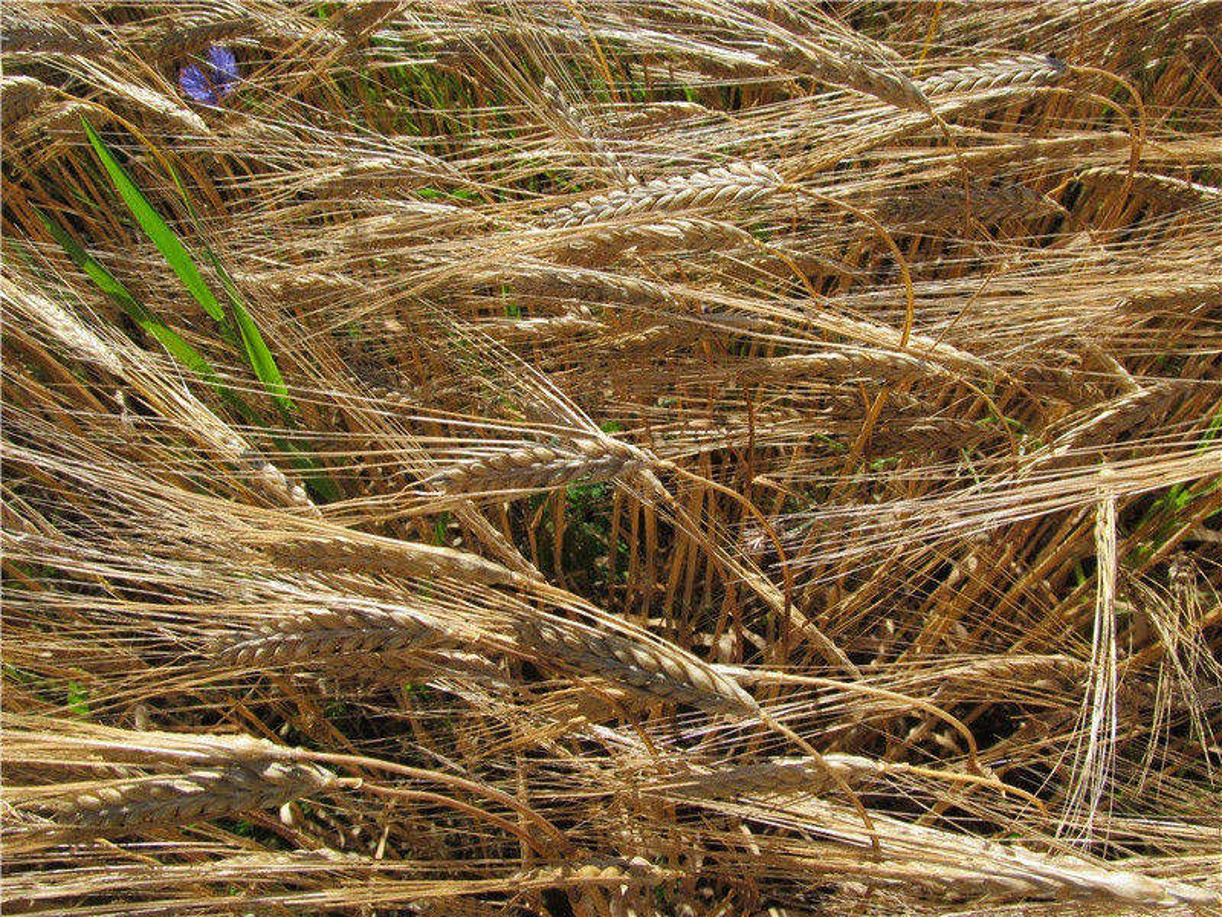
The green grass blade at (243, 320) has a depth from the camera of 37.4 centimeters.
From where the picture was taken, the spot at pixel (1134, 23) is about 45.3 centimeters away.
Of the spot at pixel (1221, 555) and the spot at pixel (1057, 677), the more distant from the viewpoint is the spot at pixel (1221, 555).
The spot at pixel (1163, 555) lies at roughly 43.9 centimeters from the camera.
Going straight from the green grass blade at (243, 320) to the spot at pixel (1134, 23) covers 34.2 centimeters.
